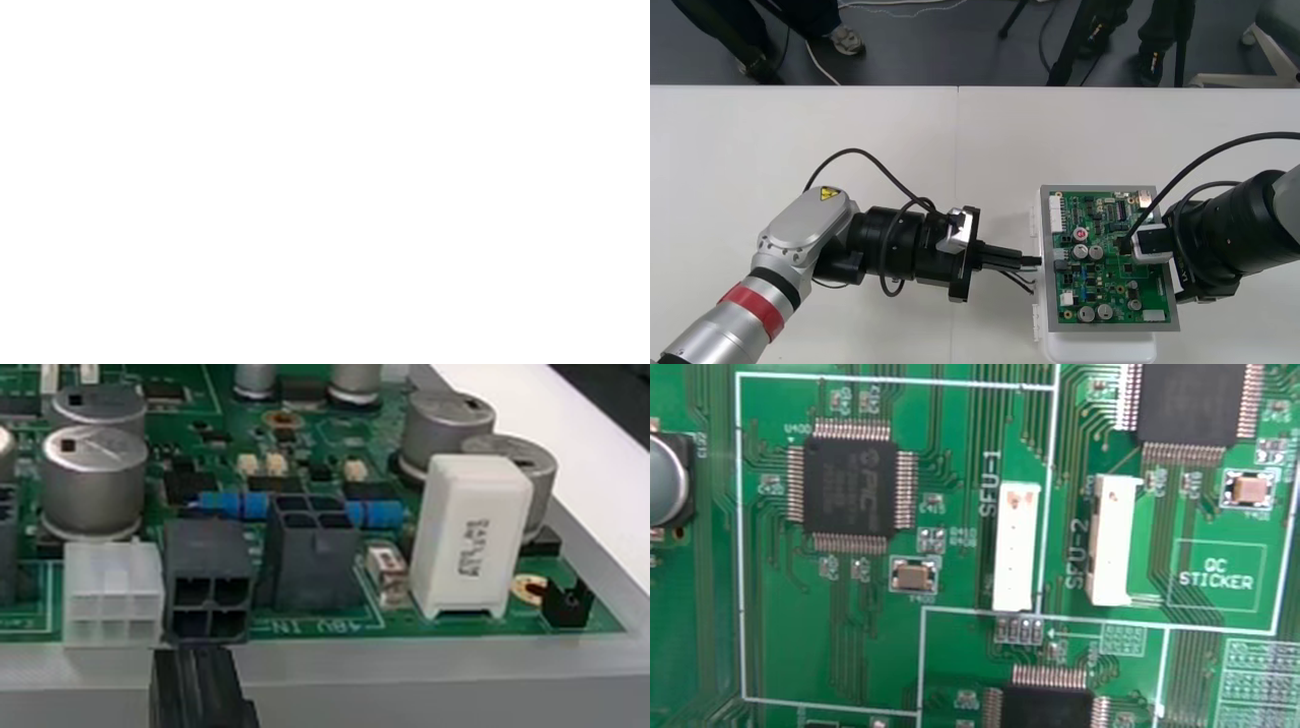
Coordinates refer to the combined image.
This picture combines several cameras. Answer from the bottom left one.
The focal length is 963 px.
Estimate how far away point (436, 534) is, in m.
0.146
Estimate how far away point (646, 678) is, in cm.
14.0
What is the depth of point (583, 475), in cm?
55.8
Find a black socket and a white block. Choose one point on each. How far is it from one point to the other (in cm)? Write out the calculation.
Black socket: at (210, 574), depth: about 13.3 cm
White block: at (469, 536), depth: about 14.4 cm
Offset across the image: about 3.9 cm
Depth offset = 14.4 - 13.3 = 1.1 cm
Total distance = sqrt(offset across the image^2 + depth offset^2) = sqrt(3.9^2 + 1.1^2) = 4.1 cm
